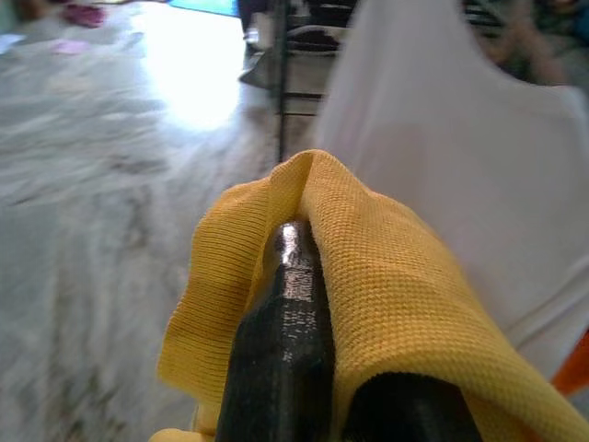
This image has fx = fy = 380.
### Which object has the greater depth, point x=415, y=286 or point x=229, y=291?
point x=229, y=291

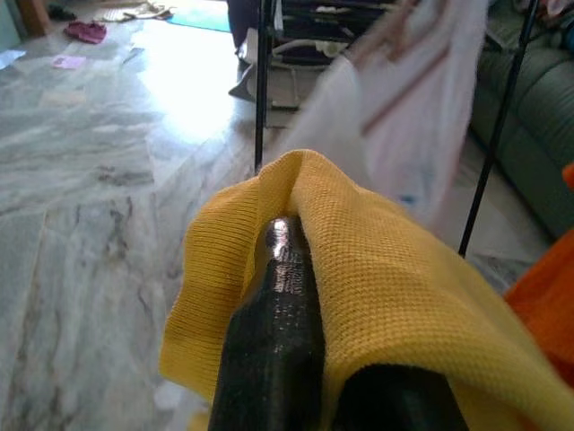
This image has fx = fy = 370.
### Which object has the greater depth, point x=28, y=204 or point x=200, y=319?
point x=28, y=204

